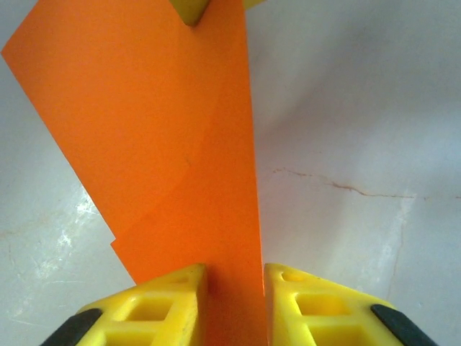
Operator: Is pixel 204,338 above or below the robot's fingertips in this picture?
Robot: Below.
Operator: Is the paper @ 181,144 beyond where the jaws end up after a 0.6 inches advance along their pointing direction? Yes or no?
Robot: Yes.
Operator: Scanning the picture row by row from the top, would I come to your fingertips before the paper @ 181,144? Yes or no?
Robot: No.
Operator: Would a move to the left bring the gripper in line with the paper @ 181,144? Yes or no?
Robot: Yes.
